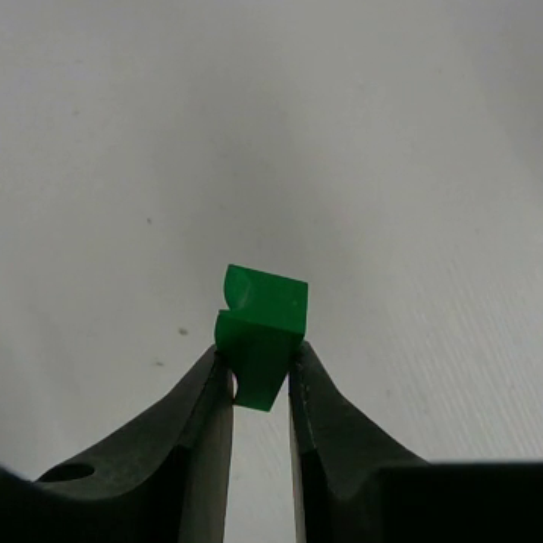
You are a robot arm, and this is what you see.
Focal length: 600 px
width of the green lego - 1.8 cm
